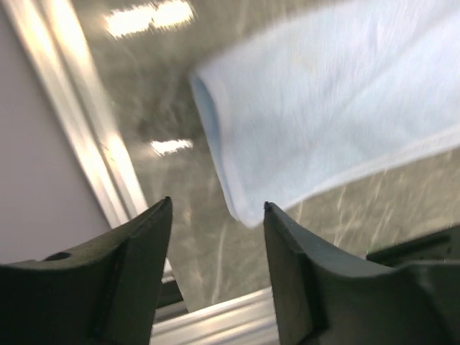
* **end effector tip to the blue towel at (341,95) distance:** 17 centimeters
